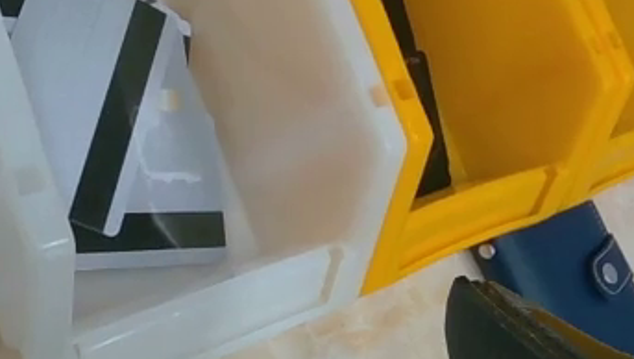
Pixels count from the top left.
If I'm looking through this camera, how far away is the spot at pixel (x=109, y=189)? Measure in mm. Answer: 256 millimetres
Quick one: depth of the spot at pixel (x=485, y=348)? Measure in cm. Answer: 13.3 centimetres
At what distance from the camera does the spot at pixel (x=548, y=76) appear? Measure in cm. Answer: 33.0 centimetres
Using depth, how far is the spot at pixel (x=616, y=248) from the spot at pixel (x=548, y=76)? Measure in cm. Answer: 10.4 centimetres
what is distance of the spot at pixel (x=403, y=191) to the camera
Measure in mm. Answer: 254 millimetres
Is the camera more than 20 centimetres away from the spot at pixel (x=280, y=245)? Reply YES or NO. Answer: YES
